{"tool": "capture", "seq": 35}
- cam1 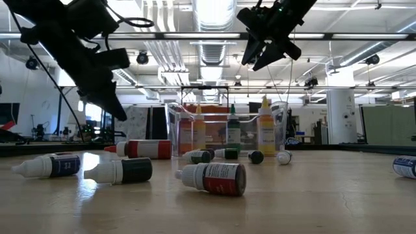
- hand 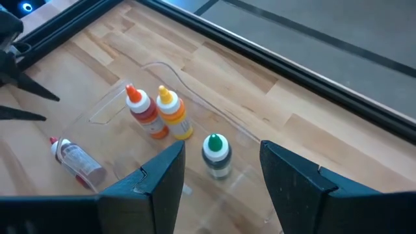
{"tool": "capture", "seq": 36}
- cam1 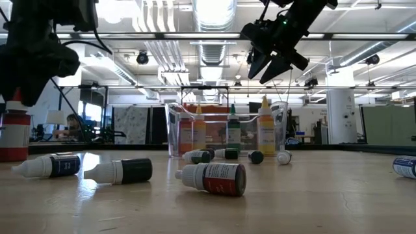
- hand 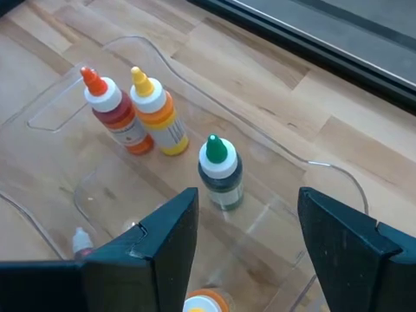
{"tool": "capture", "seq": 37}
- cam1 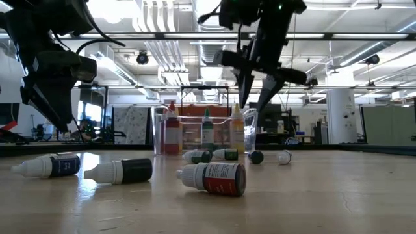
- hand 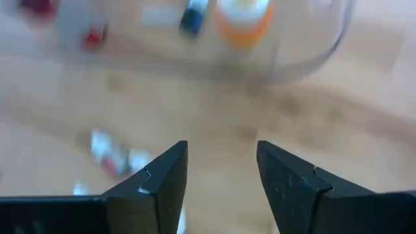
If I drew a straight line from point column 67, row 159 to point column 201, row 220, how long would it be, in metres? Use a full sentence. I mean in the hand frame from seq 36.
Point column 201, row 220 lies at a distance from point column 67, row 159 of about 0.176 m.
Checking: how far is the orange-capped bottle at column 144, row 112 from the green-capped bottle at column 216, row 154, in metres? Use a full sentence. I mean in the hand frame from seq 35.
A string stretched from the orange-capped bottle at column 144, row 112 to the green-capped bottle at column 216, row 154 would measure 0.115 m.
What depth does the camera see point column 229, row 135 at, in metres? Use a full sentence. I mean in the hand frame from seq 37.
Looking through the camera, point column 229, row 135 is about 0.205 m away.
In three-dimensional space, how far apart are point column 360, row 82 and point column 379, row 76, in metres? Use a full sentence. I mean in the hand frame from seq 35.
Between point column 360, row 82 and point column 379, row 76, the distance is 0.138 m.
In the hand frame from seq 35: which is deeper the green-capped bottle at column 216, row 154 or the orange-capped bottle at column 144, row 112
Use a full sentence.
Measured from the camera, the farther of the green-capped bottle at column 216, row 154 and the orange-capped bottle at column 144, row 112 is the orange-capped bottle.
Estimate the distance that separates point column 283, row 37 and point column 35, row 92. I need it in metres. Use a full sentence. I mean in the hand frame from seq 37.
The actual distance between point column 283, row 37 and point column 35, row 92 is close to 0.268 m.
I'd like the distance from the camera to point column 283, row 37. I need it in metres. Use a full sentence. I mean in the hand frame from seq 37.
Point column 283, row 37 sits 0.201 m from the camera.
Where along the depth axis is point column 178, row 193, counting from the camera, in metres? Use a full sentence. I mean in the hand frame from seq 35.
Point column 178, row 193 has a depth from the camera of 0.088 m.
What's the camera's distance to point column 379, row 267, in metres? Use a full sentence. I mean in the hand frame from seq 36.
Judging by eye, point column 379, row 267 is 0.058 m from the camera.
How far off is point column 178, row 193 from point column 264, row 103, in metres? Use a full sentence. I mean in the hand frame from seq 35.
As the crow flies, point column 264, row 103 to point column 178, row 193 is 0.295 m.
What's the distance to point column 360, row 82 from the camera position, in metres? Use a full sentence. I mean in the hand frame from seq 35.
The picture puts point column 360, row 82 at a depth of 1.337 m.
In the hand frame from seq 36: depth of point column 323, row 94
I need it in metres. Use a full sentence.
Along the camera's viewing axis, point column 323, row 94 is 0.326 m out.
